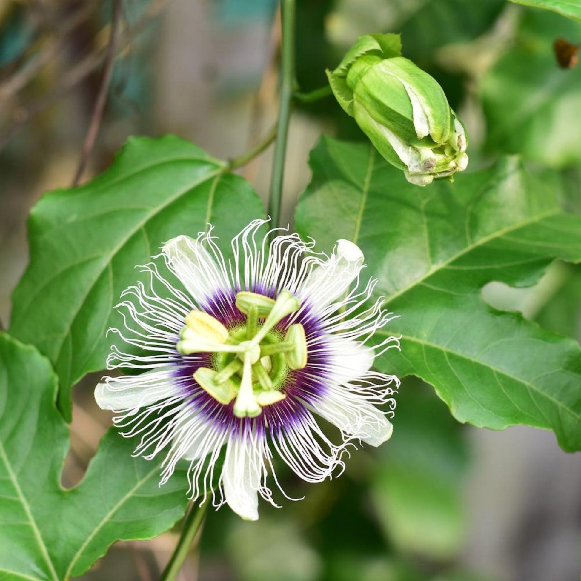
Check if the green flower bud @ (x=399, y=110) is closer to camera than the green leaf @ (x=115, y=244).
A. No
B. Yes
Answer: B
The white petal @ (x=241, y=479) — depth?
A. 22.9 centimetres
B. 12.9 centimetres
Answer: A
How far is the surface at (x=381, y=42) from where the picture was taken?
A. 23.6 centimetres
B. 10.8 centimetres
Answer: A
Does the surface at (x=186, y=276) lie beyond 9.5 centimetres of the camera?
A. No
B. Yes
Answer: B
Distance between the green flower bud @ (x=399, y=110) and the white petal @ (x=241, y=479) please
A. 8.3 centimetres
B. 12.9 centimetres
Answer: A
